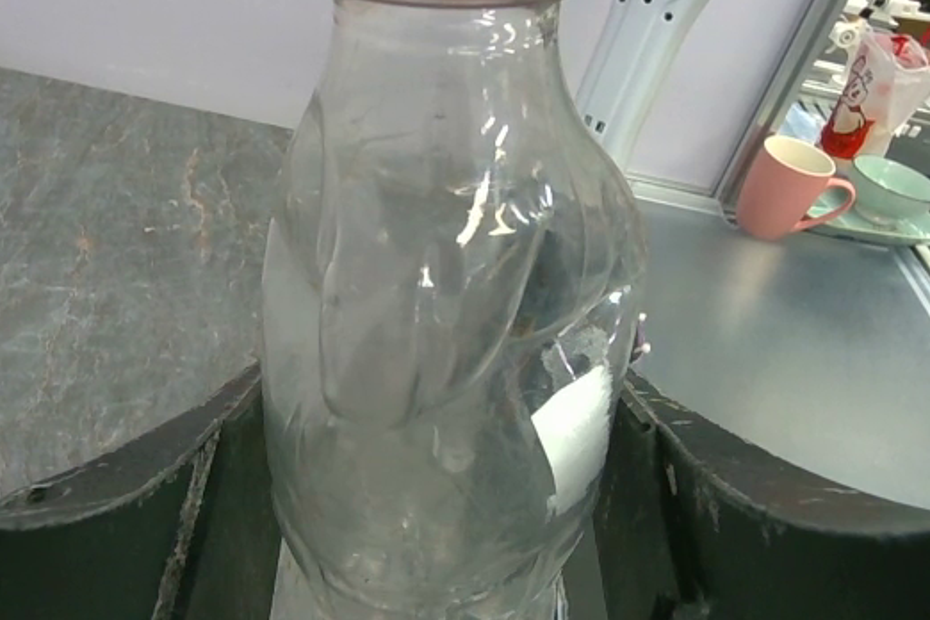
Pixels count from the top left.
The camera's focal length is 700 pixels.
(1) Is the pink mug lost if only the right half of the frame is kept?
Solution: no
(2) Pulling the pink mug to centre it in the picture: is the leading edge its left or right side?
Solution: left
